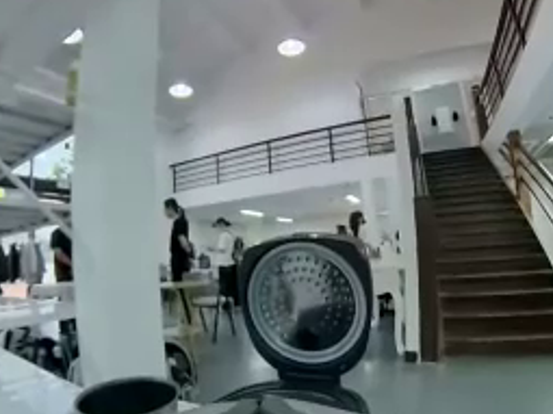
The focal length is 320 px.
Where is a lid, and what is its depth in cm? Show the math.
Position in the image: (304, 302)
Edge pixels: (243, 307), (374, 307)
Span in the image = 374 - 243 = 131 px
Actual span ≈ 25.4 cm
Distance = focal length * actual span / span in the image = 320 * 25.4 / 131 = 62.0 cm
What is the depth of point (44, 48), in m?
1.75
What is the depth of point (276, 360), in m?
0.63
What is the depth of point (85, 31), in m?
1.16
